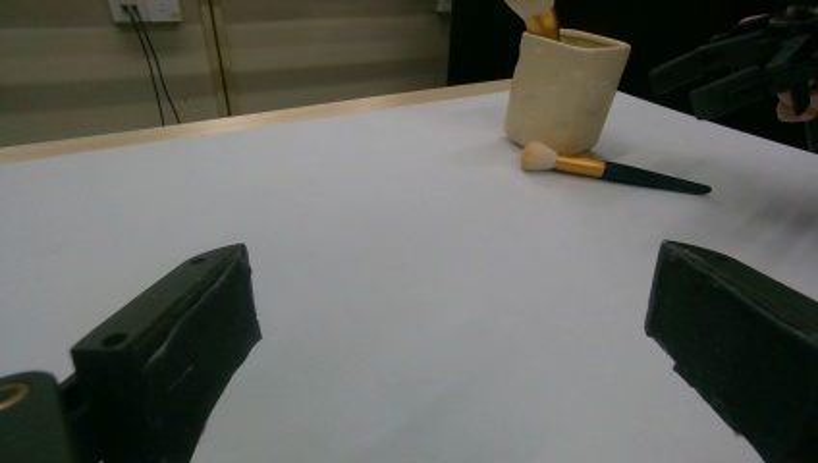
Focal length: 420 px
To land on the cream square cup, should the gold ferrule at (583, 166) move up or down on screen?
Up

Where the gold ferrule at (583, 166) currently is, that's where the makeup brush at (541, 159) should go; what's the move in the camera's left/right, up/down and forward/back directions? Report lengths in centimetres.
4 cm right; 1 cm down; 0 cm forward

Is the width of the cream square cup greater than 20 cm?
No

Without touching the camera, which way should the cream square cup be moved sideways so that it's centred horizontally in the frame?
Left

